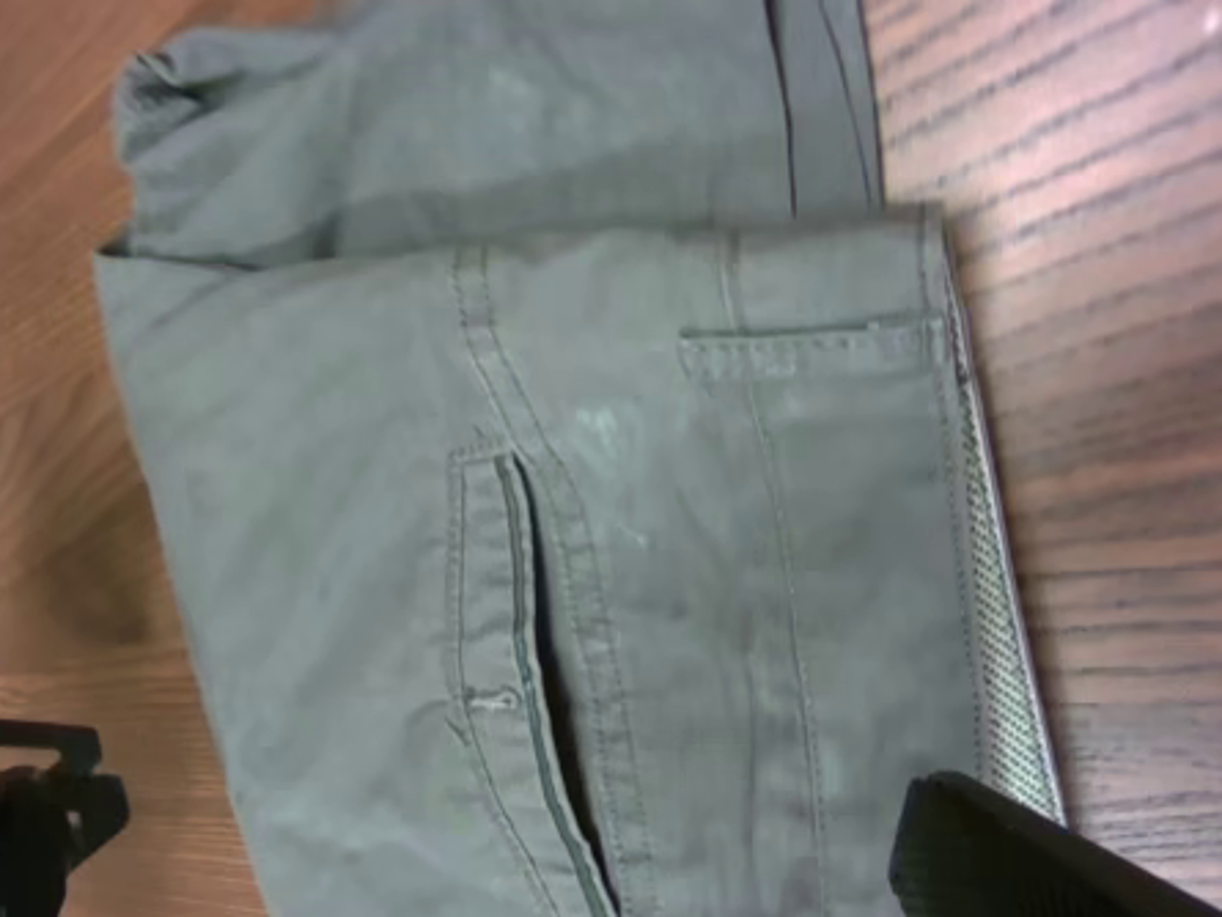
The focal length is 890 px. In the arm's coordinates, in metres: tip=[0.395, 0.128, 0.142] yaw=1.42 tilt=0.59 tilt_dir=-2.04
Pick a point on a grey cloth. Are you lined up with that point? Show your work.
Grey cloth: at (564, 451)
Spot straight below the gripper: (803, 514)
Error right in the picture ≈ -0.061 m
Error up in the picture ≈ 0.009 m
Picture right, in the arm's axes = (cos(yaw), sin(yaw)) = (cos(1.42), sin(1.42)) = (0.150, 0.989)
Picture up, in the arm's axes = (-sin(yaw), cos(yaw)) = (-0.989, 0.150)
Move = error right × picture right + error up × picture up = -0.061 × (0.150, 0.989) + 0.009 × (-0.989, 0.150) = (-0.018, -0.059) m
Target = tip + move = (0.395, 0.128) + (-0.018, -0.059) = (0.377, 0.069) m
Distance to move = √((-0.018)² + (-0.059)²) = 0.062 m
Lined up (within 0.02 m)? 0.062 ≥ 0.02, so no
